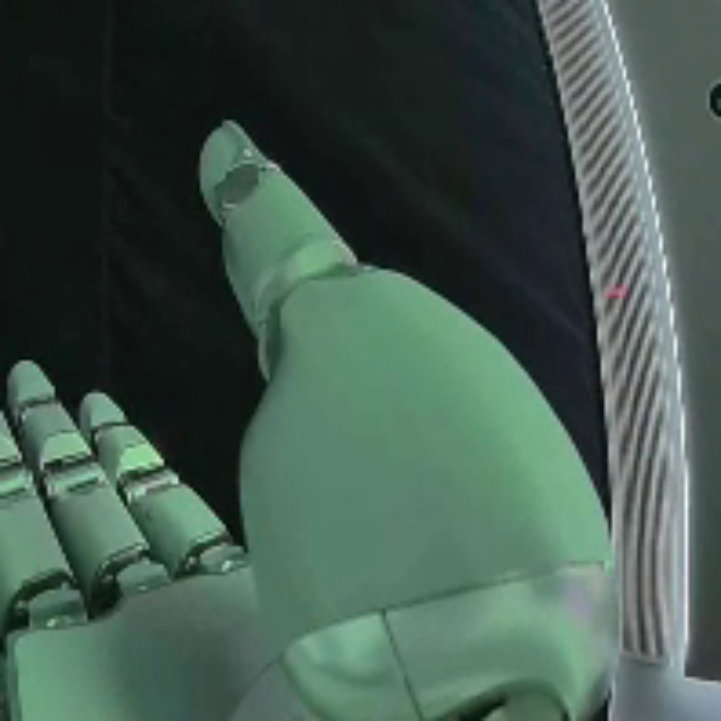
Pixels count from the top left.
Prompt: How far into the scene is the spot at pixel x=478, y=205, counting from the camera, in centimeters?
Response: roughly 107.1 centimeters

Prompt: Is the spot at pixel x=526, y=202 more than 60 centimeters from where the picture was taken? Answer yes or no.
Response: yes

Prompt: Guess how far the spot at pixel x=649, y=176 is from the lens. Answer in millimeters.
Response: roughly 1220 millimeters

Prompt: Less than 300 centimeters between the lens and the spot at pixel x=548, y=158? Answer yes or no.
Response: yes

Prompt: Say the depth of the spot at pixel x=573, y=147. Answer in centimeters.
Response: roughly 137.3 centimeters

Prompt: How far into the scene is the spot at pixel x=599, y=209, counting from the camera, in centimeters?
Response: roughly 132.3 centimeters

